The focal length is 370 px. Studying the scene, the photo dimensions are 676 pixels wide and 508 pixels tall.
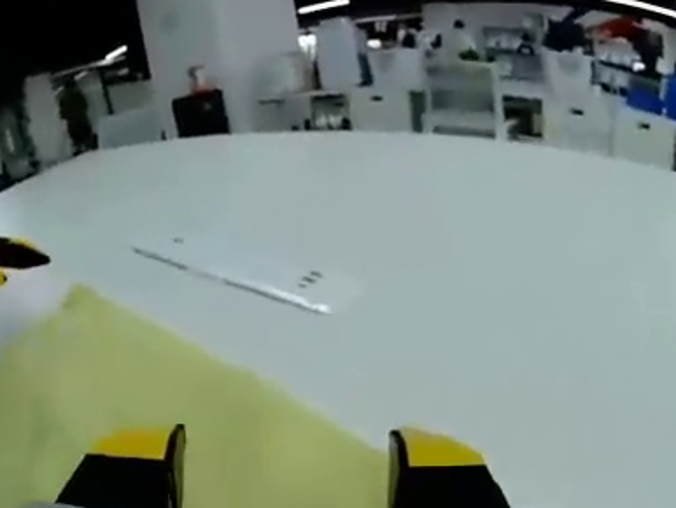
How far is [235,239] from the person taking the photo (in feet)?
1.288

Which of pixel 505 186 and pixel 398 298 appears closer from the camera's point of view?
pixel 398 298

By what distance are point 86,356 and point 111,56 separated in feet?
17.830

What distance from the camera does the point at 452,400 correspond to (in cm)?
18.9

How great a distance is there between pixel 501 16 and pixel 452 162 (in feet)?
20.138

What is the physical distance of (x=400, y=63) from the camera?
78.66 inches

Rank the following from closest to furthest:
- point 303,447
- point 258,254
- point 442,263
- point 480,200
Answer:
1. point 303,447
2. point 442,263
3. point 258,254
4. point 480,200

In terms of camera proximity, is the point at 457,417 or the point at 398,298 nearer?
the point at 457,417

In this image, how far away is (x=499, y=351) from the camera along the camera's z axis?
21.6cm

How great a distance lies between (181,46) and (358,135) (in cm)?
249.6

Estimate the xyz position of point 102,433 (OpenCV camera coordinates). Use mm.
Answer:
(-133, 107, 167)

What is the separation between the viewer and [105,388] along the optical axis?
198 millimetres

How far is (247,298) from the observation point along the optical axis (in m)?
0.295

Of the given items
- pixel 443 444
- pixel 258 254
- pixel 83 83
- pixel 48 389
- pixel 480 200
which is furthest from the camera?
pixel 83 83

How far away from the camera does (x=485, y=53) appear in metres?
5.063

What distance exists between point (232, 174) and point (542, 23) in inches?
248.79

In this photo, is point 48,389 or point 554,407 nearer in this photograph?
point 554,407

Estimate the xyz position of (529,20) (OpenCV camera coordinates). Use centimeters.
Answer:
(327.6, -367.9, 455.0)

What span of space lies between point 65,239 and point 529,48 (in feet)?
21.236

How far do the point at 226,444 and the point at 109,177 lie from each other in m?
0.901

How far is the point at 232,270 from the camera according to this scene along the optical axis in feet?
1.093

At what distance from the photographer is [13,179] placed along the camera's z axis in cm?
350.5

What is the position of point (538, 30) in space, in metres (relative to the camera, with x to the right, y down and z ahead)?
(3.389, -3.493, 4.549)
